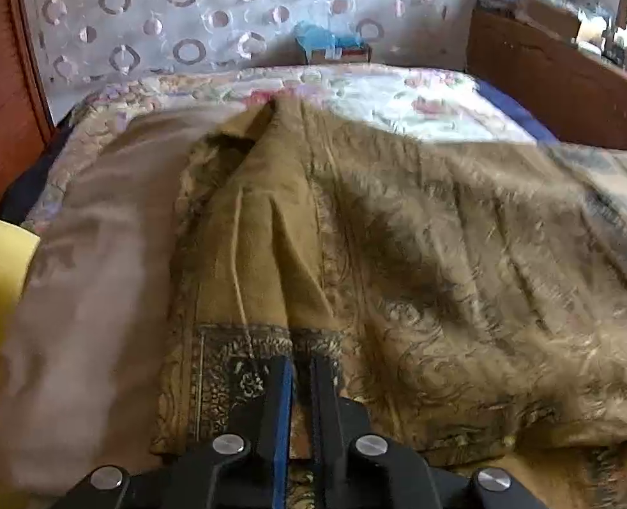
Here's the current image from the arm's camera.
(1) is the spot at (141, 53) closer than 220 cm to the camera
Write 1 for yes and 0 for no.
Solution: 1
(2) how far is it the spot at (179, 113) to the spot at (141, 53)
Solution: 175.6 cm.
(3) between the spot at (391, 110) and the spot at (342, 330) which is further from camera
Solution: The spot at (391, 110).
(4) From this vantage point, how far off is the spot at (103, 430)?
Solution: 11.6 cm.
